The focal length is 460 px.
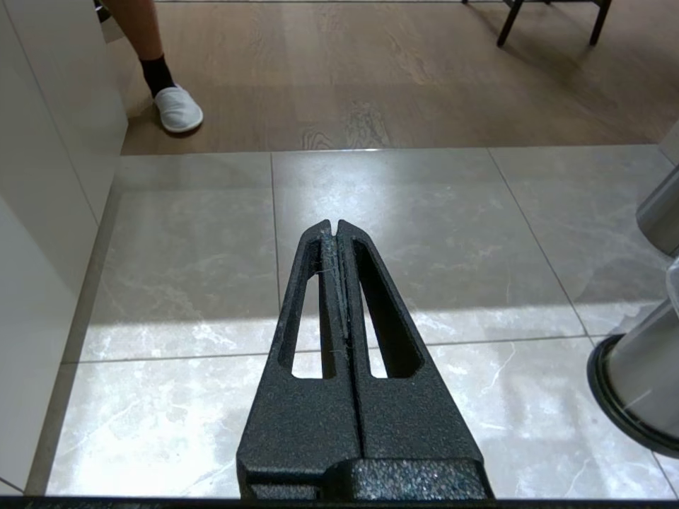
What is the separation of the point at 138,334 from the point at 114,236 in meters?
0.28

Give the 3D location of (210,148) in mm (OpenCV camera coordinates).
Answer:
(-363, -297, 1268)

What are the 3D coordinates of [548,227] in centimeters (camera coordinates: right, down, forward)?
(50.2, -6.4, 117.7)

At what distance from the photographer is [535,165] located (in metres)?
1.34

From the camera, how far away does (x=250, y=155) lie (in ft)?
4.11

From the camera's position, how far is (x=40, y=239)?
2.105ft

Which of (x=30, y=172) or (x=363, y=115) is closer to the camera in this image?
(x=30, y=172)

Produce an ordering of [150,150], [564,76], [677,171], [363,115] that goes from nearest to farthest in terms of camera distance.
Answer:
[677,171] → [150,150] → [363,115] → [564,76]

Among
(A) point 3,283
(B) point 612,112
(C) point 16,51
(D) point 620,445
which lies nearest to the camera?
(A) point 3,283

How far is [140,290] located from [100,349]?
14.7cm

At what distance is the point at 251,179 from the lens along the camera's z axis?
1.18 meters

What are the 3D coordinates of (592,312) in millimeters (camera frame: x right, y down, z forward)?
(523, 122, 1015)

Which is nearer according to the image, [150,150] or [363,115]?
[150,150]

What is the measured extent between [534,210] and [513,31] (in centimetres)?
110.4

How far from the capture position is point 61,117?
72.7 cm

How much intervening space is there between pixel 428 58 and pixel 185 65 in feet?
2.87

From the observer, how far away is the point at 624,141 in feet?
4.81

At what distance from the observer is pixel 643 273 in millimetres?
1105

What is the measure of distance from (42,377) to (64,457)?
0.515ft

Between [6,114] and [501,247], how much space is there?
990mm

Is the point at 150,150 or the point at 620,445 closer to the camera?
the point at 620,445

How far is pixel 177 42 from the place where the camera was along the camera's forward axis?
169.6 centimetres

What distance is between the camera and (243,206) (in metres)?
1.11
